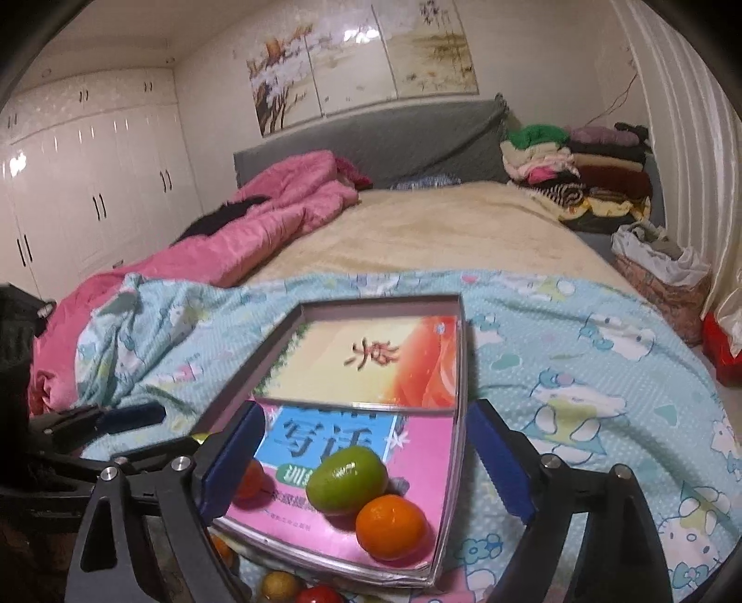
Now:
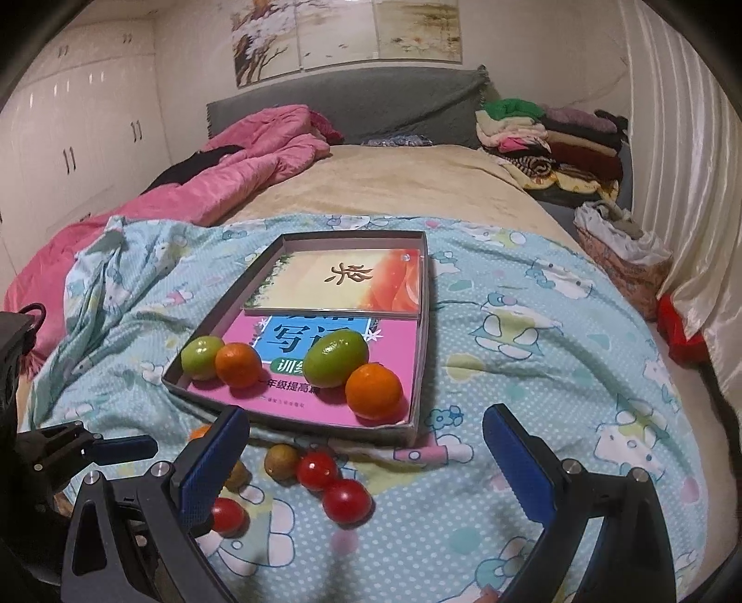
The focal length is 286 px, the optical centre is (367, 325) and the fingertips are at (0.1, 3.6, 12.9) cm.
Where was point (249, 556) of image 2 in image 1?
out of view
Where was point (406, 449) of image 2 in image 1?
[426, 596]
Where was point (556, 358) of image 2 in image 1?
[620, 453]
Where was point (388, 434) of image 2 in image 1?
[402, 587]
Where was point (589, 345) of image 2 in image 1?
[655, 425]
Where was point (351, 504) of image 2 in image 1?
out of view
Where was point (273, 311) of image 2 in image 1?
[284, 402]
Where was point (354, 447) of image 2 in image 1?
[362, 589]
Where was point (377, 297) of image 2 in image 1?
[405, 388]
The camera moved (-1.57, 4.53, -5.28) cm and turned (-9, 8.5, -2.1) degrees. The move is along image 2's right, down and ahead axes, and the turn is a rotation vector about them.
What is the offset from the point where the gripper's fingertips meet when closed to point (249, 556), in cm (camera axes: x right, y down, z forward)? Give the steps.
Match in image 1: out of view, so can't triangulate
Depth by eye: about 13.3 cm
Right of the camera: about -8.0 cm
Down from the camera: about 15.8 cm
From the fingertips = (right, down, depth) - fingertips = (-8.0, 15.8, 13.3) - (0.1, 3.6, 12.9) = (-8.1, 12.2, 0.4) cm
Between the fingers? no
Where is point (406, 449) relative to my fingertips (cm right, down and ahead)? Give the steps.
Match in image 1: (426, 596)
Lens distortion: too large to triangulate
Depth by eye: about 17.1 cm
Right of the camera: about 2.5 cm
Down from the camera: about 8.0 cm
From the fingertips = (right, down, depth) - fingertips = (2.5, 8.0, 17.1) - (0.1, 3.6, 12.9) = (2.4, 4.4, 4.2) cm
Between the fingers? no
